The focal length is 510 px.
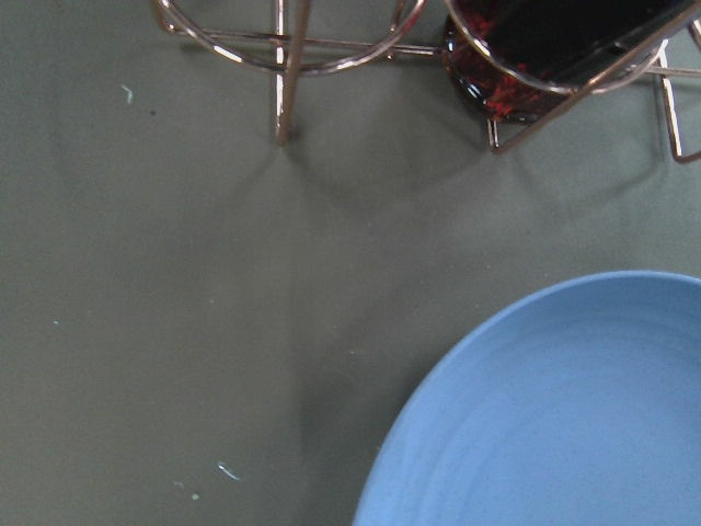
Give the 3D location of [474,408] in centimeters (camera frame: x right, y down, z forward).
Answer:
(4.7, 5.4, 19.3)

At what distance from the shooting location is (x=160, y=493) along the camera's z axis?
0.179 m

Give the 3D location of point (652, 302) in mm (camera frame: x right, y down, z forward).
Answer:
(118, 15, 200)

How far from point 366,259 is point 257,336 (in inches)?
2.05

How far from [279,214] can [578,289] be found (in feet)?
0.382

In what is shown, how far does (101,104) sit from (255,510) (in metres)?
0.161

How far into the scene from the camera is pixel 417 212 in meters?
0.210

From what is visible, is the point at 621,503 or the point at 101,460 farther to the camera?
the point at 621,503

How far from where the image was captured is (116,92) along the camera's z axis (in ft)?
0.639

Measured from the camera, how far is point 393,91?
21.6 cm

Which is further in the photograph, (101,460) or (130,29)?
(130,29)

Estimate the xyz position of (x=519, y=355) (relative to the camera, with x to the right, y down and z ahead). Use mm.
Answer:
(65, 35, 197)

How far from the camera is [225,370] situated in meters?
0.188

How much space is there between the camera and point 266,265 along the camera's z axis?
19.6 centimetres

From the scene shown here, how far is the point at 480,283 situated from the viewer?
211mm

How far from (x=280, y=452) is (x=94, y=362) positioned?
0.074 metres

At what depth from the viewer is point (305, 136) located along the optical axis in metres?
0.206

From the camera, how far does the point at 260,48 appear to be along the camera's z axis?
0.679 feet

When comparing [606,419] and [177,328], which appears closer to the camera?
[177,328]

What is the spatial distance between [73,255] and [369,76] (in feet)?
0.446

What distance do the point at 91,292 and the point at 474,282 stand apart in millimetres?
147
